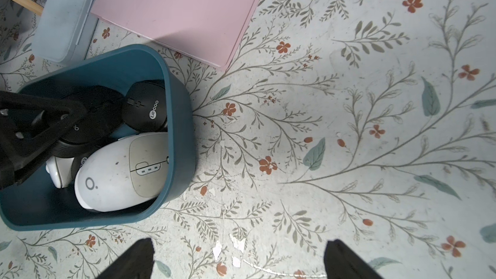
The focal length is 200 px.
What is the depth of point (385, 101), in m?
0.193
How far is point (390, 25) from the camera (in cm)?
20.0
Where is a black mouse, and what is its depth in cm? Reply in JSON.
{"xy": [145, 106], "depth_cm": 23.1}
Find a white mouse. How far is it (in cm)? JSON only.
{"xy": [119, 174], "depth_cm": 18.6}
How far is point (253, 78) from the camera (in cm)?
23.5
